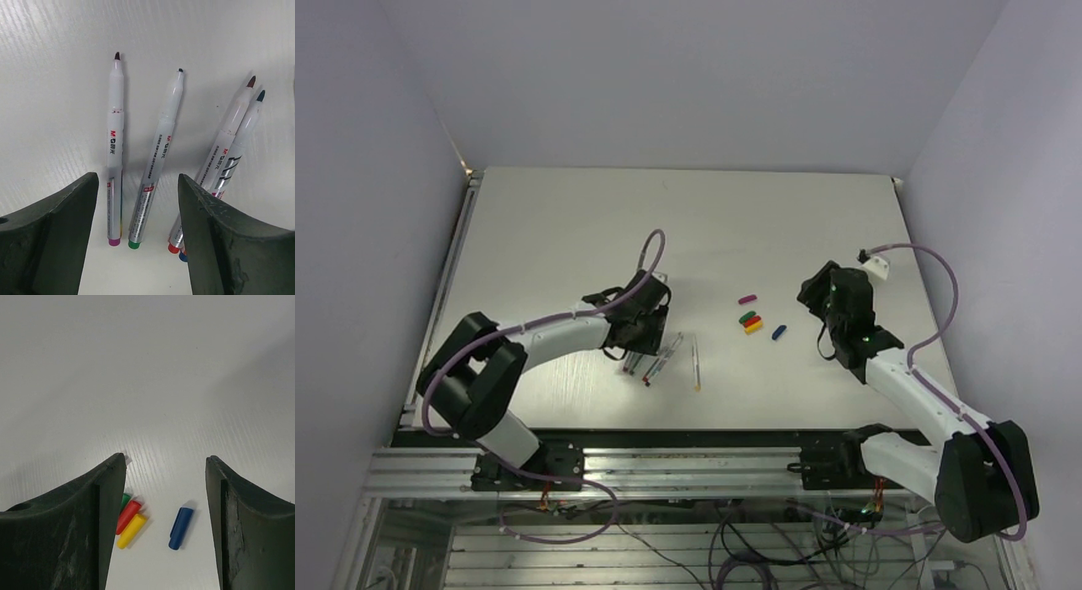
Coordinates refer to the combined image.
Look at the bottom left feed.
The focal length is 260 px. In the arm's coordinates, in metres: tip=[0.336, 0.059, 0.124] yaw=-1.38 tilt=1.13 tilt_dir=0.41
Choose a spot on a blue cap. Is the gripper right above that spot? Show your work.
Blue cap: pixel (180, 527)
Spot straight below the gripper: (224, 466)
Offset right in the picture ~ -0.041 m
Offset up in the picture ~ -0.056 m
Picture right, in the arm's axes = (cos(yaw), sin(yaw)) = (cos(-1.38), sin(-1.38)) = (0.190, -0.982)
Picture up, in the arm's axes = (-sin(yaw), cos(yaw)) = (0.982, 0.190)
Move = offset right * picture right + offset up * picture up = -0.041 * (0.190, -0.982) + (-0.056) * (0.982, 0.190) = (-0.063, 0.030) m
Target = tip + move = (0.336, 0.059) + (-0.063, 0.030) = (0.273, 0.089) m
Length of the move = sqrt((-0.063)**2 + 0.030**2) = 0.070 m
Lined up (within 0.02 m)? 0.070 >= 0.02, so no
